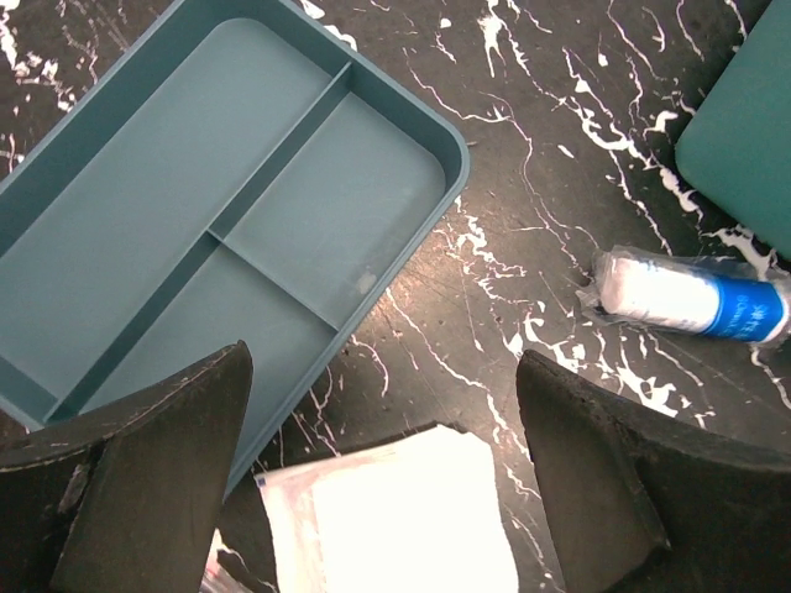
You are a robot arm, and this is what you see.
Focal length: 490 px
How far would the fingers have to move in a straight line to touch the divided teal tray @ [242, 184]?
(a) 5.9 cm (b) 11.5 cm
b

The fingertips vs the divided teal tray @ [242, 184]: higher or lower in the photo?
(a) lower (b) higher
a

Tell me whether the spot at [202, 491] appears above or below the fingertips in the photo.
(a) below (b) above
a

